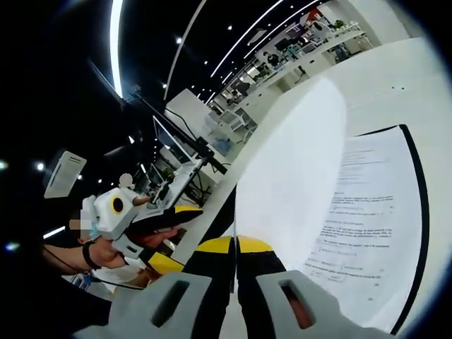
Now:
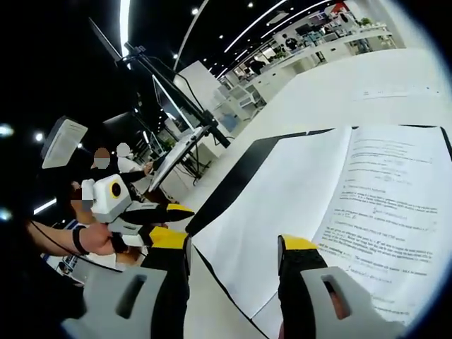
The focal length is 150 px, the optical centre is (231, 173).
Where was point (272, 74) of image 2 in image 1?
[258, 95]
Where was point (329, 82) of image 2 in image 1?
[307, 102]
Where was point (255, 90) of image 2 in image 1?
[244, 113]
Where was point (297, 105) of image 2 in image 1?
[280, 129]
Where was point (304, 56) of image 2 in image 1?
[286, 72]
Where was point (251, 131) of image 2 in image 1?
[244, 157]
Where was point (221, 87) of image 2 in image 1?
[211, 113]
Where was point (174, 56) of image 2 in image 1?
[164, 85]
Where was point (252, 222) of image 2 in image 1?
[251, 230]
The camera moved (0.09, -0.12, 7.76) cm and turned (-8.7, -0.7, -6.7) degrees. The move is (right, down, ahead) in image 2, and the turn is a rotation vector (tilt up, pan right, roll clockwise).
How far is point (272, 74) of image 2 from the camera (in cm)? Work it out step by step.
Same point in image 1: (258, 95)
Lens distortion: too large to triangulate
Depth by eye ≈ 210.8 cm
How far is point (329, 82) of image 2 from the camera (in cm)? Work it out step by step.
Same point in image 1: (307, 102)
Lens distortion: too large to triangulate
Depth by eye ≈ 36.9 cm
